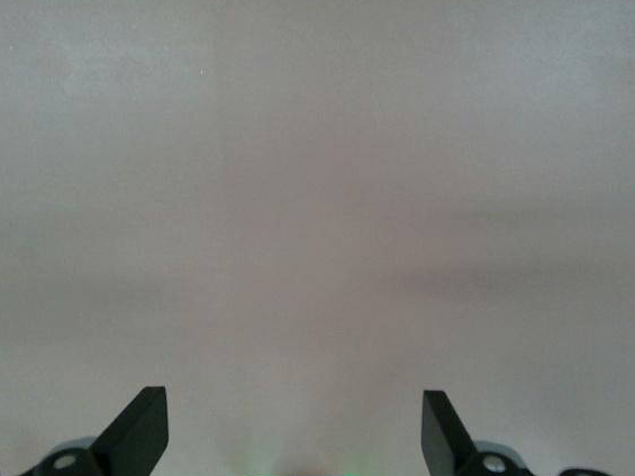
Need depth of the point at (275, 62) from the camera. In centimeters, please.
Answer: 52.0 centimeters, roughly.
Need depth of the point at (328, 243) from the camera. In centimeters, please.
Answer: 58.3 centimeters, roughly.
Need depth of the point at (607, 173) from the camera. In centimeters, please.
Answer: 55.8 centimeters, roughly.
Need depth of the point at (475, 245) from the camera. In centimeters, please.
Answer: 58.5 centimeters, roughly.
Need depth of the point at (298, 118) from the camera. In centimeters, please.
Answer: 53.8 centimeters, roughly.
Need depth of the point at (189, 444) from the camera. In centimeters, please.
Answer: 67.4 centimeters, roughly.
